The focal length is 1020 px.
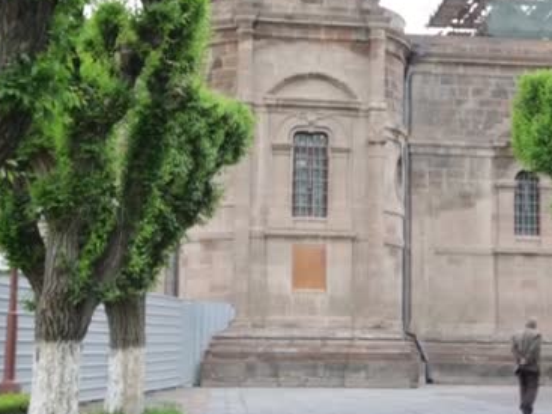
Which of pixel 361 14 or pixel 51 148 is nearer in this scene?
pixel 51 148

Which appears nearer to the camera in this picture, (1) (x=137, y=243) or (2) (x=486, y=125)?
(1) (x=137, y=243)

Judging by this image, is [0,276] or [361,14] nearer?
[0,276]

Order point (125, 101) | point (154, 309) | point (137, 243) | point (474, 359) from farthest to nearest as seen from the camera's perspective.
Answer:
point (474, 359)
point (154, 309)
point (137, 243)
point (125, 101)

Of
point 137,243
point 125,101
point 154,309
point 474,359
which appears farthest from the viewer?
point 474,359

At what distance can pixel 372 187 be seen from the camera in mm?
26270

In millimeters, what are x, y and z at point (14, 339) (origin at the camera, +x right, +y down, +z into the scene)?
(-3531, 1791, 14056)

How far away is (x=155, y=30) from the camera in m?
11.8

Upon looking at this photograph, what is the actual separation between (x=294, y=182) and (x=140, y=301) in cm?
1127

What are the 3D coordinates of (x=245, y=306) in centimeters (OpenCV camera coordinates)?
(-75, 248, 2561)

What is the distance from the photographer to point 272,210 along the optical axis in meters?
26.2

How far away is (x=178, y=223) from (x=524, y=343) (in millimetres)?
6125

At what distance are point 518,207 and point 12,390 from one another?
1920 centimetres

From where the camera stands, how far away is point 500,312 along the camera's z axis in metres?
28.8

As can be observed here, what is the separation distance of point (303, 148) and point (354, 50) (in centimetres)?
296

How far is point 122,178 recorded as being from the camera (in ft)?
40.0

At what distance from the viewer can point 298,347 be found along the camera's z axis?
25.2m

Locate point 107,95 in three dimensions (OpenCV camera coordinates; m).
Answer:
(-1.84, -1.22, 11.36)

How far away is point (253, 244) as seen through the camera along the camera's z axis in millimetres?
25842

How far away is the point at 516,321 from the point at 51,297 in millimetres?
19781

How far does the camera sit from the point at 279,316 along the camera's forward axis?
2574cm

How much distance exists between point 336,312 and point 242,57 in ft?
22.8

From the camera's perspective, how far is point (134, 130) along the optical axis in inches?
476
